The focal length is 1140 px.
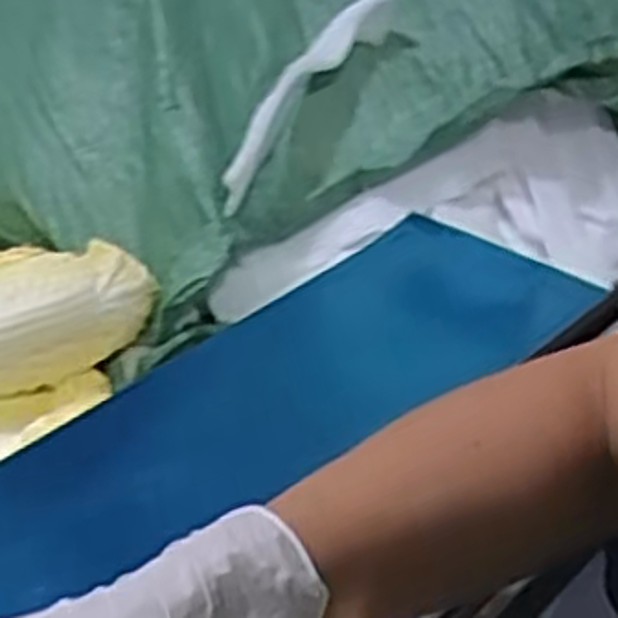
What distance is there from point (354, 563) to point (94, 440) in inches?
11.89

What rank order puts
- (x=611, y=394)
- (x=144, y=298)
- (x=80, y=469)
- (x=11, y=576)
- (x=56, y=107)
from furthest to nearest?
(x=56, y=107) → (x=144, y=298) → (x=80, y=469) → (x=11, y=576) → (x=611, y=394)

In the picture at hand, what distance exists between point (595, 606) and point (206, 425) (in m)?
0.23

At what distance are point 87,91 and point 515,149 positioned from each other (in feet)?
1.27

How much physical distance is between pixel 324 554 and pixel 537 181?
2.356ft

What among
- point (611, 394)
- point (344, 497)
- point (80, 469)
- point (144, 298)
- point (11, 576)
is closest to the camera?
point (344, 497)

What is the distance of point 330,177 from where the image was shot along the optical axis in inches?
38.39

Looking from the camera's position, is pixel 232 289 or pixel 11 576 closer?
pixel 11 576

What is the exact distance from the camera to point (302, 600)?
347 mm

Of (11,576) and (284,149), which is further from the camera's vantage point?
(284,149)

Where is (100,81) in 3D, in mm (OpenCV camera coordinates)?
(-182, -198, 978)

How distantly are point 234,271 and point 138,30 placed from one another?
0.22 m

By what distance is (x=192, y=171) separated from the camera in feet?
3.05

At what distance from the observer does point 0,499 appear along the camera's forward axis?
1.969ft

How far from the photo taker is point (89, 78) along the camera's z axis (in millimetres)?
983

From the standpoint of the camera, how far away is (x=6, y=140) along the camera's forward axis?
1213 millimetres

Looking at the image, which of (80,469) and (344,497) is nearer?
(344,497)

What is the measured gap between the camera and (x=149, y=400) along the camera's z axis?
2.137 ft

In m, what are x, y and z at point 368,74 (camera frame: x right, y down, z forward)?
(0.053, -0.206, 0.987)

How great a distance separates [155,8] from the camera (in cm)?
94.3

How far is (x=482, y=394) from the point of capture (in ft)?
1.40

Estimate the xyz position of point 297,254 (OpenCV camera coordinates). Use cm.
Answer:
(-1.0, -4.6, 96.5)

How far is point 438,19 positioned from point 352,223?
0.19 meters
